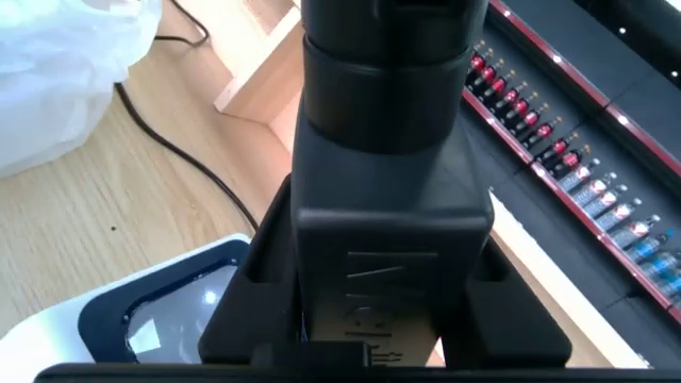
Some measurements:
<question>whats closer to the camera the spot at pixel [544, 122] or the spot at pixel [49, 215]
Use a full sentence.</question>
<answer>From the camera's viewpoint, the closer of the spot at pixel [544, 122] and the spot at pixel [49, 215] is the spot at pixel [49, 215].</answer>
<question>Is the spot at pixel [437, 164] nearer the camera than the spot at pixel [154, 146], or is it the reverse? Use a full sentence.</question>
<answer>Between the spot at pixel [437, 164] and the spot at pixel [154, 146], the one closer to the camera is the spot at pixel [437, 164].</answer>
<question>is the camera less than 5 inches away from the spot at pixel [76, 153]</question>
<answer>Nope</answer>
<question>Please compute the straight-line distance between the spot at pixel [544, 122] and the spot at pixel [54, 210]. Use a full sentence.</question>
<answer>The Euclidean distance from the spot at pixel [544, 122] to the spot at pixel [54, 210] measures 77.2 inches.</answer>
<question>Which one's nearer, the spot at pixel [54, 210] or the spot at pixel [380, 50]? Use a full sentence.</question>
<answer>Looking at the spot at pixel [54, 210] and the spot at pixel [380, 50], what sits nearer the lens is the spot at pixel [380, 50].</answer>
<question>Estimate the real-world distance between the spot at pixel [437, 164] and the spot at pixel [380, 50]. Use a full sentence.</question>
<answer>Measured point to point, the spot at pixel [437, 164] and the spot at pixel [380, 50] are 1.0 inches apart.</answer>
